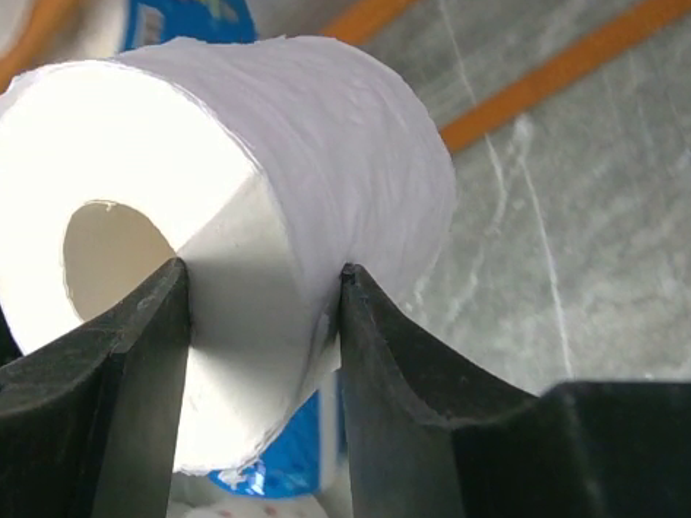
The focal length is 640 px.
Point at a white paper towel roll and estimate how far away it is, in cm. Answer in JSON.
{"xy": [240, 156], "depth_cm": 12.5}
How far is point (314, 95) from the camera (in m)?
0.164
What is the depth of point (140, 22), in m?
0.345
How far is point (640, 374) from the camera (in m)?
0.399
